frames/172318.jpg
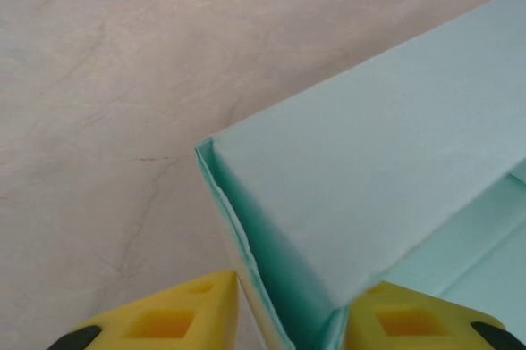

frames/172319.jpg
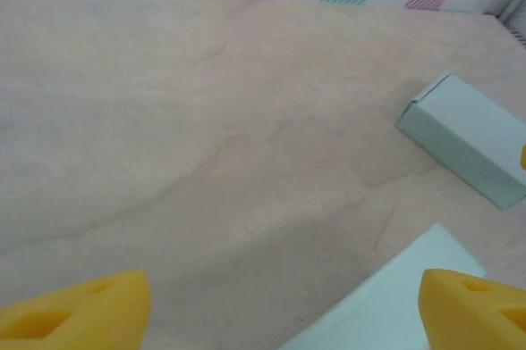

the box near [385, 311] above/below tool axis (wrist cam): down 0.07 metres
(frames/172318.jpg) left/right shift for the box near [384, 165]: right 0.03 metres
